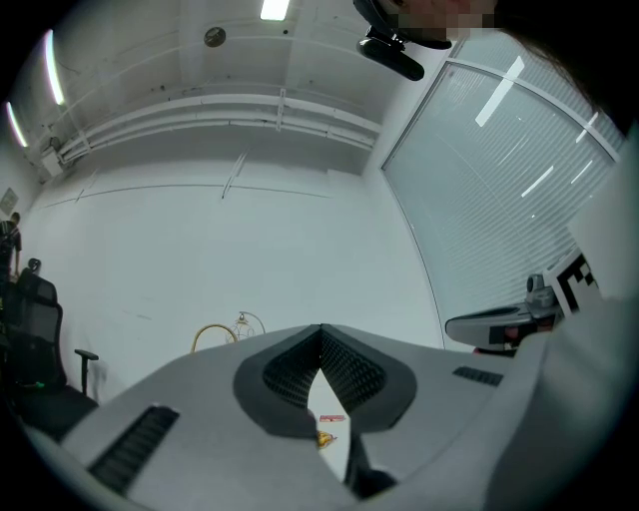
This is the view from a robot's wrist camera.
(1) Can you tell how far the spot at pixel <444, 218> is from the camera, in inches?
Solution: About 28.1 in from the camera.
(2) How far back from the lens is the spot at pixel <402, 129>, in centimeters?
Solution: Depth: 94.0 cm.
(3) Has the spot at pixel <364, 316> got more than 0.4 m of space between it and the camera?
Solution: yes
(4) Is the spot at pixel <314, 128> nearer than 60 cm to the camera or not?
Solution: no
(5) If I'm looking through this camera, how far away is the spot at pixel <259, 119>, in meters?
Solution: Around 1.075 m.
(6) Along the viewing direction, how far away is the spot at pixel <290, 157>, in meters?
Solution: About 1.538 m from the camera.
